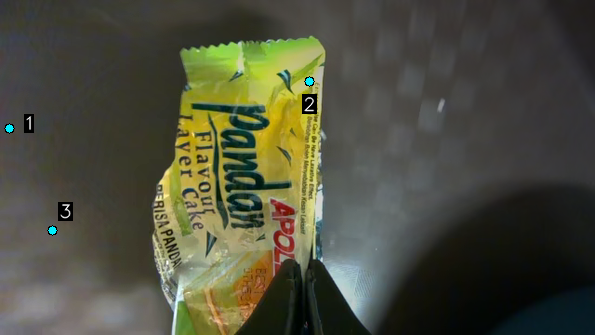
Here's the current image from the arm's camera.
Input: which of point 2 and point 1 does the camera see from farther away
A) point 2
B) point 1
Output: B) point 1
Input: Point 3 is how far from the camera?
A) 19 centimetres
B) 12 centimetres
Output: B) 12 centimetres
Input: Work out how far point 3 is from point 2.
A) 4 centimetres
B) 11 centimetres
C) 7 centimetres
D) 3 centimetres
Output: B) 11 centimetres
